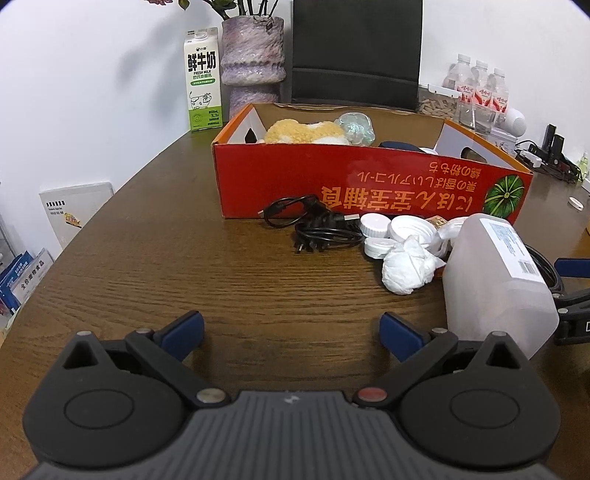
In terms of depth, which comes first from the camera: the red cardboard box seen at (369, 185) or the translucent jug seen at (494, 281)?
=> The translucent jug.
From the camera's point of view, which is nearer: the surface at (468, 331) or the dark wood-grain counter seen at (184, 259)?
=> The surface at (468, 331).
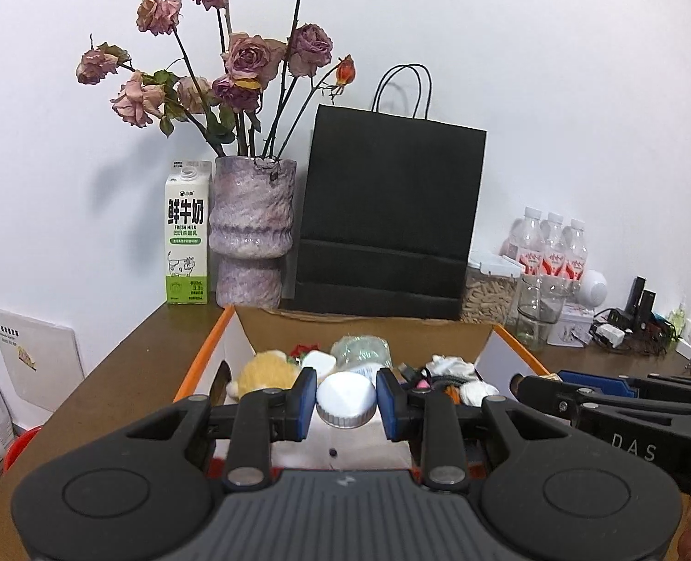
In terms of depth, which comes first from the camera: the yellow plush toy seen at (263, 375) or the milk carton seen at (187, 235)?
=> The yellow plush toy.
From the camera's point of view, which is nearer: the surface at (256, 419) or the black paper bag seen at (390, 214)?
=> The surface at (256, 419).
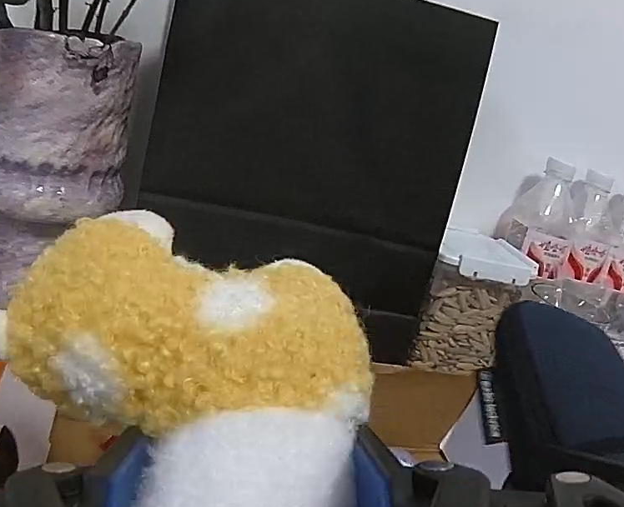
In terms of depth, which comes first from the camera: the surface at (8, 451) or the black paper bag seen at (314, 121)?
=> The surface at (8, 451).
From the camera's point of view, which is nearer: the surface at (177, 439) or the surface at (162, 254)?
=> The surface at (177, 439).
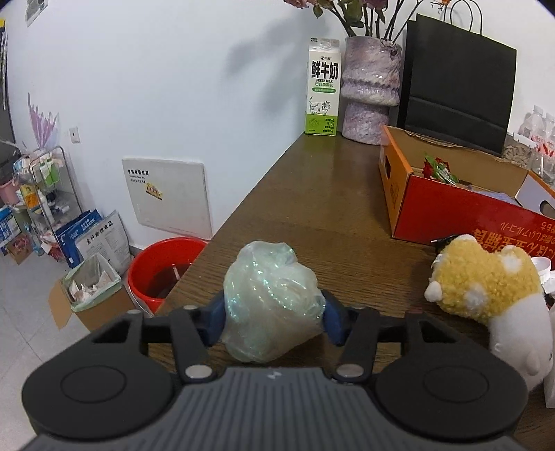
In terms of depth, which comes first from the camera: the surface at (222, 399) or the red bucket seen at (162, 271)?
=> The surface at (222, 399).
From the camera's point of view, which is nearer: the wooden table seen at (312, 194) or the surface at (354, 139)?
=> The wooden table seen at (312, 194).
